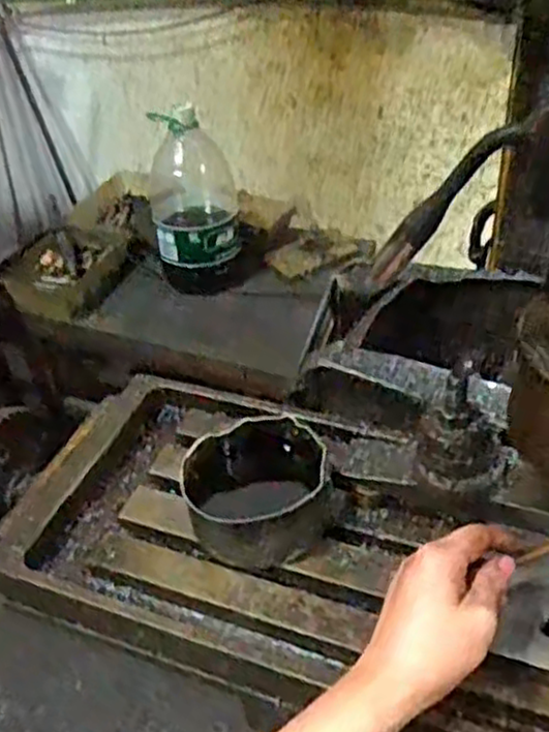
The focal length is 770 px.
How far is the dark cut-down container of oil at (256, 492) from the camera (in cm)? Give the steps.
Endpoints: (179, 490), (333, 490)
Physical span ≈ 11.9 cm
Span in the image = 333 − 179 = 154 px
Distance = focal length × physical span ÷ span in the image = 770 × 11.9 ÷ 154 = 59.5 cm
